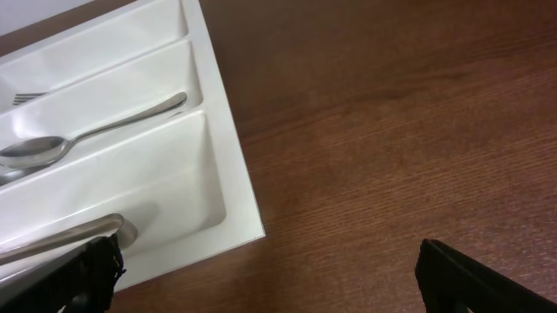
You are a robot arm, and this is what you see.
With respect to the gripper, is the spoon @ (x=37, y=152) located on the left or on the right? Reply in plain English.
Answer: Left!
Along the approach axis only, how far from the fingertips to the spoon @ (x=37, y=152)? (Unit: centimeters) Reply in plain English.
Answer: Approx. 20.0 centimeters.
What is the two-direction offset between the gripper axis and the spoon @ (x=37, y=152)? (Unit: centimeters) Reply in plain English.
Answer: It's 22.5 centimeters to the left and 6.9 centimeters down.
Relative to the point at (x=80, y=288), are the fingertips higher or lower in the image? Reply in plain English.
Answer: The fingertips are higher in the image.
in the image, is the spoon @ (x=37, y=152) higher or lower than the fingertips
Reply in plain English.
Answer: The spoon @ (x=37, y=152) is higher in the image.
